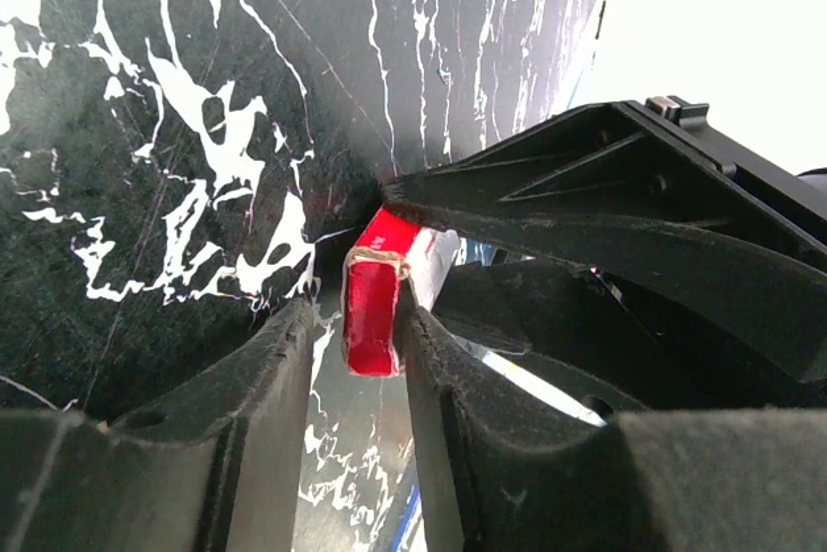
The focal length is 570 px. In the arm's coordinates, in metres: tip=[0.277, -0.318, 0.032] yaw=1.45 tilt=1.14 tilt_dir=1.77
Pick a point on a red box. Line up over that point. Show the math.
Red box: at (400, 252)
Where the gripper would land: (339, 303)
Error right in the image ≈ 0.016 m
Error up in the image ≈ 0.010 m
Image right, in the arm's axes = (cos(yaw), sin(yaw)) = (cos(1.45), sin(1.45)) = (0.121, 0.993)
Image up, in the arm's axes = (-sin(yaw), cos(yaw)) = (-0.993, 0.121)
Move = error right × image right + error up × image up = 0.016 × (0.121, 0.993) + 0.010 × (-0.993, 0.121) = (-0.008, 0.017) m
New position = tip + move = (0.277, -0.318) + (-0.008, 0.017) = (0.269, -0.301) m
Length of the move = √((-0.008)² + 0.017²) = 0.019 m
Lined up already (within 0.02 m)? 0.019 < 0.02, so yes
